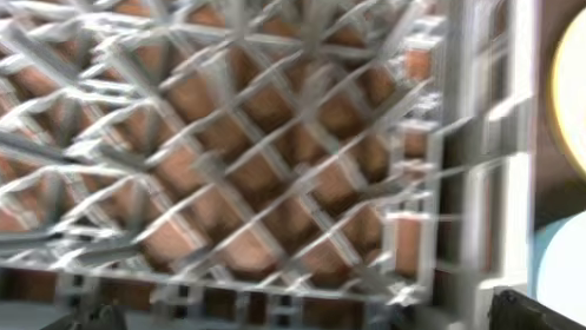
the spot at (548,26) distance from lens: 12 inches.
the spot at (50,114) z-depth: 11 inches.
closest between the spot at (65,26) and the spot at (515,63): The spot at (515,63).
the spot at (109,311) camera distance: 3 inches.
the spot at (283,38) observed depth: 11 inches.
